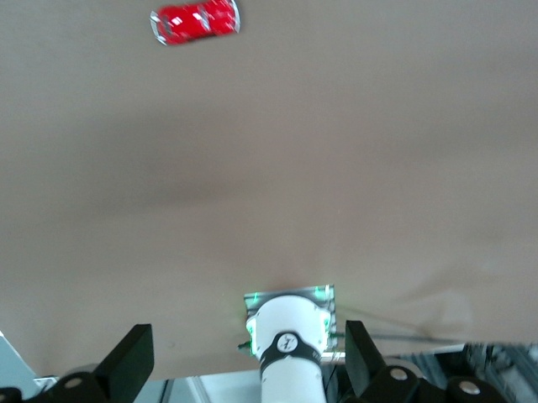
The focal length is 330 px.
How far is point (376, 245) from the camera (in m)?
0.644
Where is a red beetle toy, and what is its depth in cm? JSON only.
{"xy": [176, 24], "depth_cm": 43.4}
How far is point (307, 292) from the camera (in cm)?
70.2
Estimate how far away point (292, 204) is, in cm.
59.6
